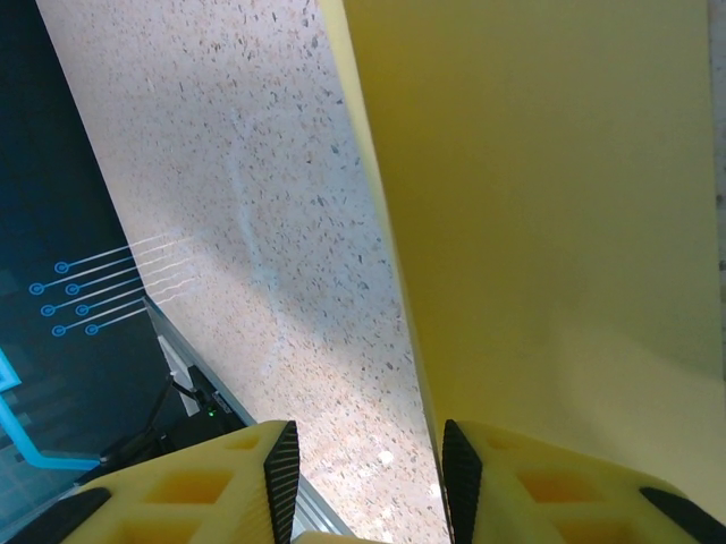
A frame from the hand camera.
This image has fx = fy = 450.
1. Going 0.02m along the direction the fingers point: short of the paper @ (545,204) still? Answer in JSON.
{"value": true}
